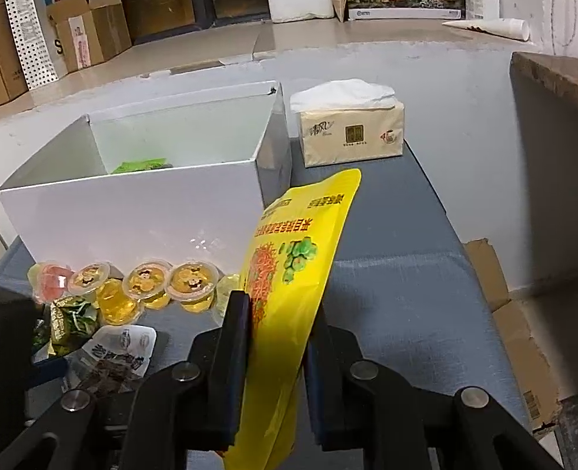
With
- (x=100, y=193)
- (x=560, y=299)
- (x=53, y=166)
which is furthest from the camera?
(x=560, y=299)

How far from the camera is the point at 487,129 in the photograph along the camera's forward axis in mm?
599

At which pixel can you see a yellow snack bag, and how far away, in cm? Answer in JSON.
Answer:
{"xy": [289, 273], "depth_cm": 10.6}

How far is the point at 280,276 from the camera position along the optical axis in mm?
109

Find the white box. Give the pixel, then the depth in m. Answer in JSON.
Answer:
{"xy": [136, 202], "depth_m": 0.275}

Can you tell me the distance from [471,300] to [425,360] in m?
0.072

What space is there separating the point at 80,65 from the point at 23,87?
0.180 m

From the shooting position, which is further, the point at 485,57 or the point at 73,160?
the point at 485,57

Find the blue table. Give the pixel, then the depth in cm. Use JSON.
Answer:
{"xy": [395, 273], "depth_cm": 31.3}

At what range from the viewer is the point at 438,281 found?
11.71 inches

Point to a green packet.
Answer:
[142, 167]

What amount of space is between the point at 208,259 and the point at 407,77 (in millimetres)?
452

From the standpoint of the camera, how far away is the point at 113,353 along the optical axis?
0.876 ft

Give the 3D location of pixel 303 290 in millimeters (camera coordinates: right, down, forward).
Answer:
(4, 15, 99)

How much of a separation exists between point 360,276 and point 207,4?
3.223 ft

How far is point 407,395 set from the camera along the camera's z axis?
0.221ft

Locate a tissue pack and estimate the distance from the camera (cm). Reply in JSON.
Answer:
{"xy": [351, 132], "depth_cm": 43.6}

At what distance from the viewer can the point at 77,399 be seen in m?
0.061

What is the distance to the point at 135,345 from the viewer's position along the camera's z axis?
27.5cm

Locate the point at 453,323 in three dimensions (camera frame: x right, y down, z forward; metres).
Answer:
(0.131, 0.072, 0.263)

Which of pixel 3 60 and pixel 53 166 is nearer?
pixel 53 166

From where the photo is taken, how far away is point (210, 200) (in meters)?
0.270
